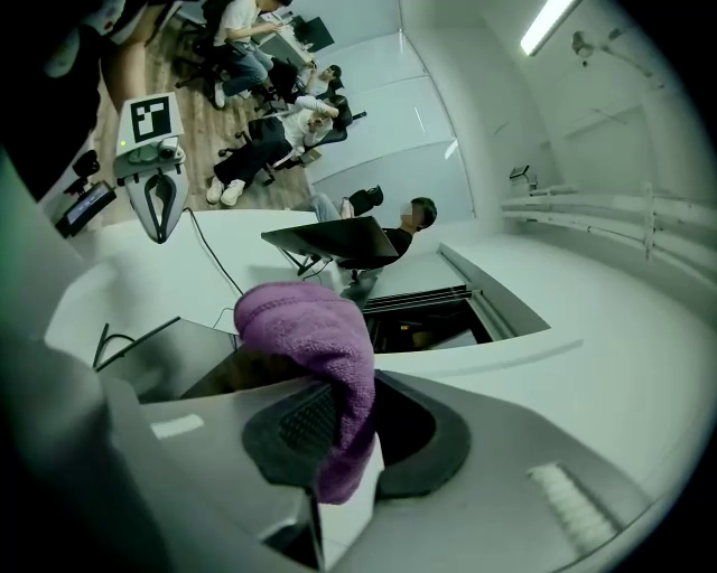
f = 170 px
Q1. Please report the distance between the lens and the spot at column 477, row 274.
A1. 1167 millimetres

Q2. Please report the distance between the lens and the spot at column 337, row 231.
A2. 473 millimetres

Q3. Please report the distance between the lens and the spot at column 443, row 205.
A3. 2244 millimetres

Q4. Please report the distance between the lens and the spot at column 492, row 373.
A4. 409 millimetres

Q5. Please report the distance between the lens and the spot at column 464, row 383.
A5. 421 millimetres

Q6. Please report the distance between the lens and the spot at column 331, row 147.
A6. 2299 millimetres

